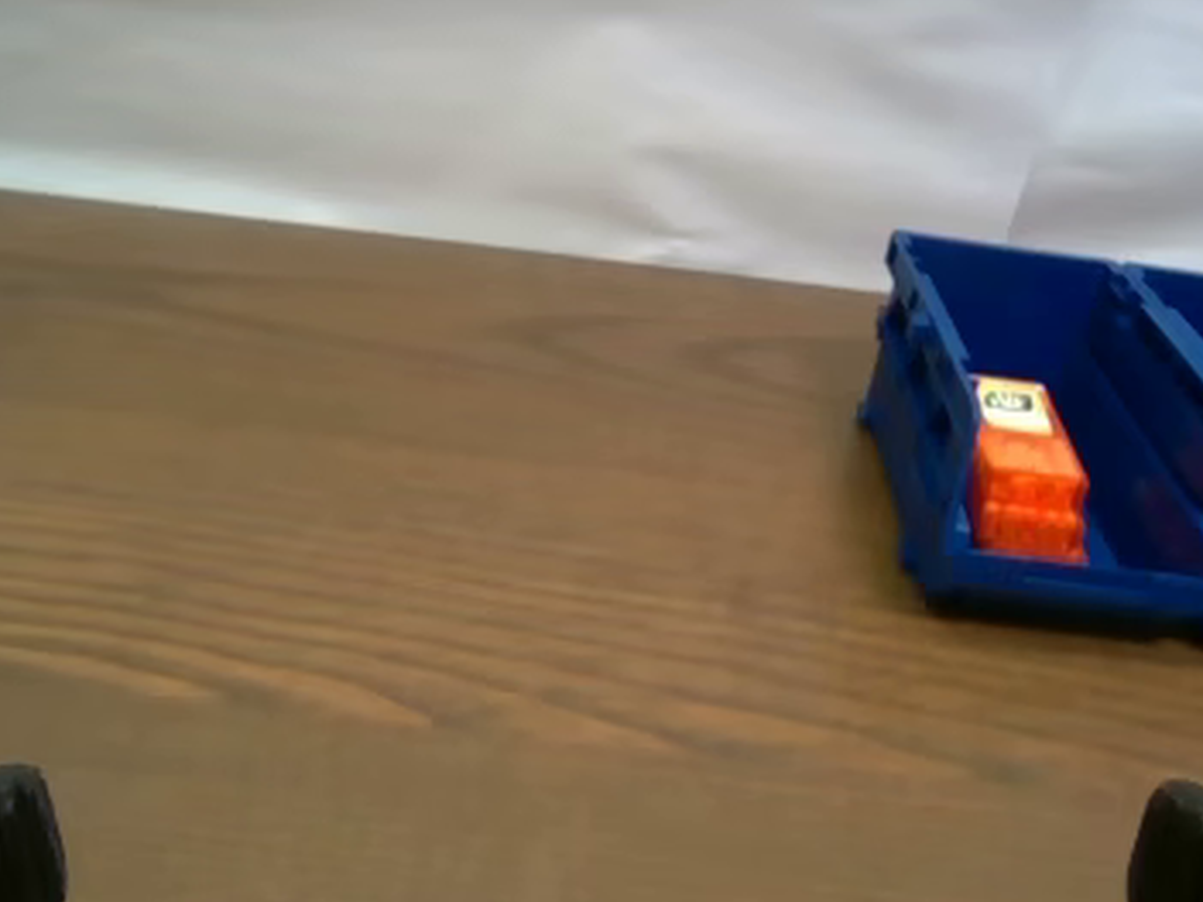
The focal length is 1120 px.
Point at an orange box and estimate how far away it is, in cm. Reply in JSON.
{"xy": [1026, 471], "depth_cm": 39.4}
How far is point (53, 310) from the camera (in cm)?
50.9
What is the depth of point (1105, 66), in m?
0.552
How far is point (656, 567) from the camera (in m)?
0.397
